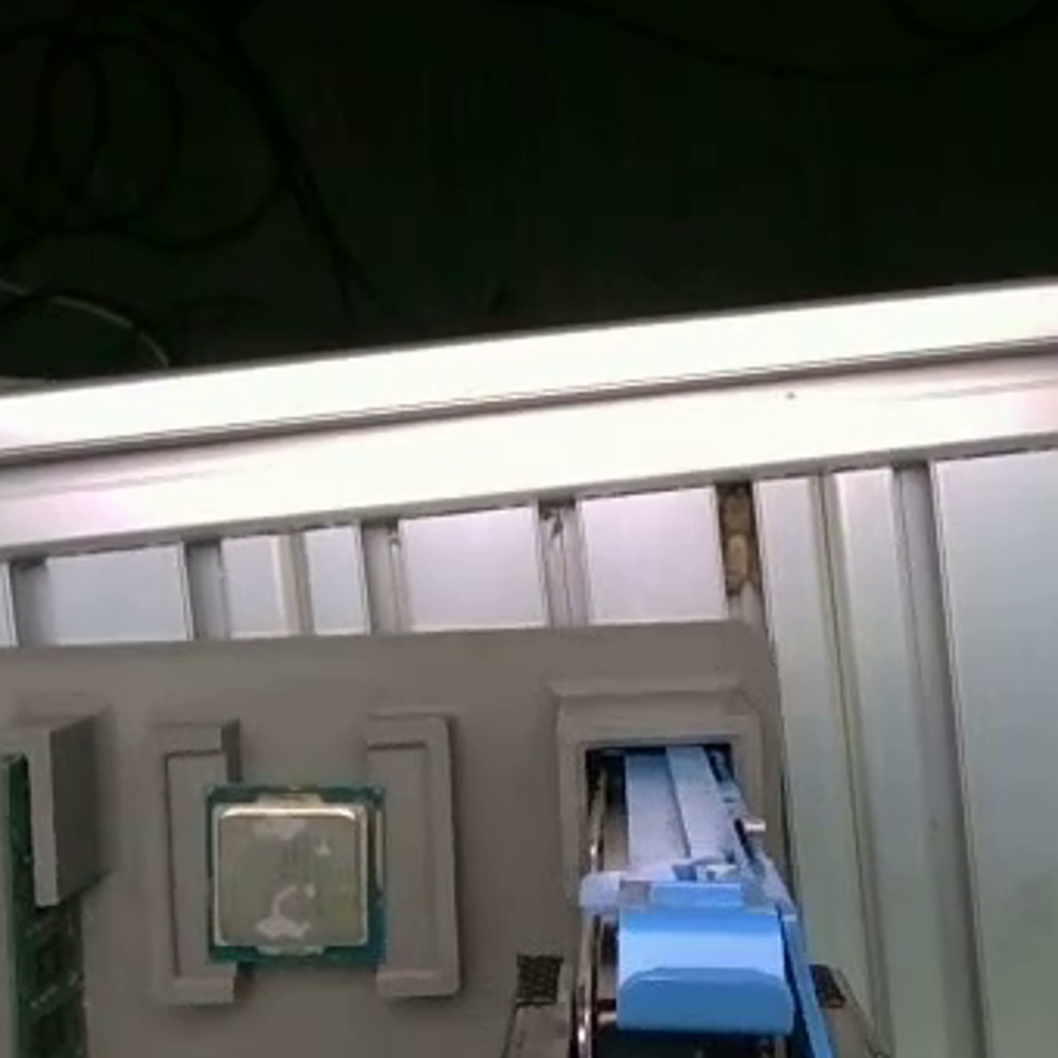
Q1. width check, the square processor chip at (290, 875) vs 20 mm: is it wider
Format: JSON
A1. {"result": true}

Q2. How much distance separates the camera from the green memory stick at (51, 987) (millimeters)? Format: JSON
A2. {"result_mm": 257}

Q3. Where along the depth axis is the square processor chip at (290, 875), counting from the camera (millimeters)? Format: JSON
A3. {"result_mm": 258}

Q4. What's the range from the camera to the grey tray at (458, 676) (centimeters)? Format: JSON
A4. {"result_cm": 27.0}

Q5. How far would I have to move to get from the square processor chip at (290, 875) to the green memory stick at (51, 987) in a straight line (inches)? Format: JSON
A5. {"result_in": 2.2}

